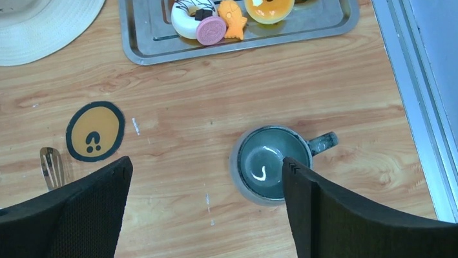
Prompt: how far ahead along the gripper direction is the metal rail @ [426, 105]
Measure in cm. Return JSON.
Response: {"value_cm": 20.3}

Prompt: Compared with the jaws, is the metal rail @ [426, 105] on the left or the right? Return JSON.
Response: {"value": "right"}

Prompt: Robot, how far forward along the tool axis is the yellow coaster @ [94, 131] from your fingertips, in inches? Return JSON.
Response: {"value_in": 6.7}

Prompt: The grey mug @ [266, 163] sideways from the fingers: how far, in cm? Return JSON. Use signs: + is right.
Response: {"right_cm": 6.9}

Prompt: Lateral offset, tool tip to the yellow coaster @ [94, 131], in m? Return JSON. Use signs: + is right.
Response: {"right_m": -0.171}

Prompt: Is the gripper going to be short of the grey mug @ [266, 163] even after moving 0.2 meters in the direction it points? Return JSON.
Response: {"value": false}

